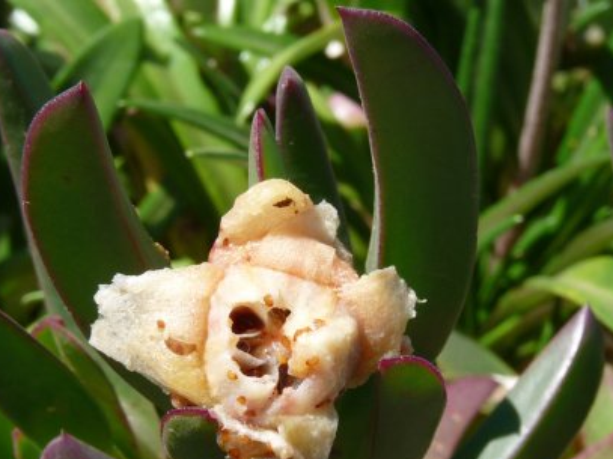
Seen from the camera, the papery white husk lies at a depth of 16.6 centimeters.
Seen from the camera, the ice plant leaf at x=417, y=167 lies at a depth of 18.9 centimeters.
Seen from the camera, pixel x=401, y=152 lies at a depth of 18.8 centimeters.
Seen from the camera, pixel x=282, y=261 lies at a depth of 16.8 centimeters.
Seen from the camera, pixel x=142, y=440 lies at a depth of 22.4 centimeters.
Seen from the camera, pixel x=425, y=237 lies at a depth of 19.3 centimeters.
Straight-line distance, the papery white husk at x=262, y=330 to the ice plant leaf at x=417, y=167: 3.3 centimeters.
